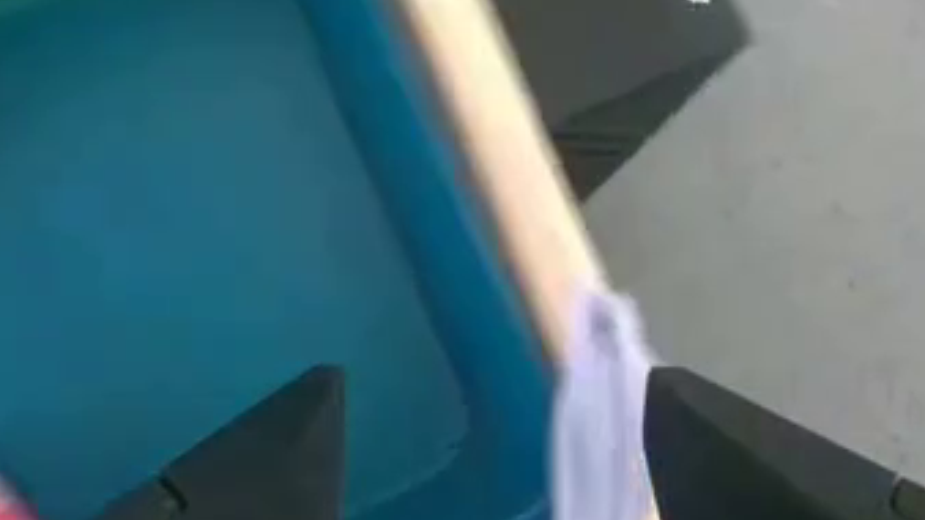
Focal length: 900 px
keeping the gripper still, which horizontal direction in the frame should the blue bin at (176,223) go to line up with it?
right
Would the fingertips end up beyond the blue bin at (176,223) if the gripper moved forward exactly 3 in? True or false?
False
